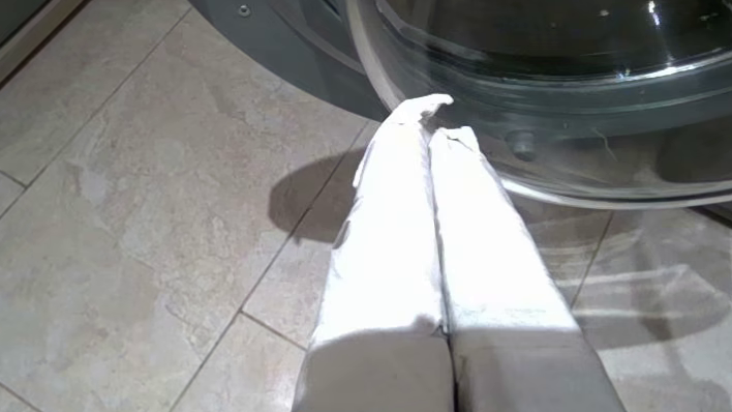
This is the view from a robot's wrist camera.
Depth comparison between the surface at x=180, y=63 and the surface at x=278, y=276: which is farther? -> the surface at x=180, y=63
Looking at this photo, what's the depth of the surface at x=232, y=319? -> 779 mm
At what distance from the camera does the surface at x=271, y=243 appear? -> 818 mm
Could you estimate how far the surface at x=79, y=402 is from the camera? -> 744 mm
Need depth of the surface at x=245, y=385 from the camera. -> 748 mm
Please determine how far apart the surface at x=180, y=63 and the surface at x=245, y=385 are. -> 459 mm
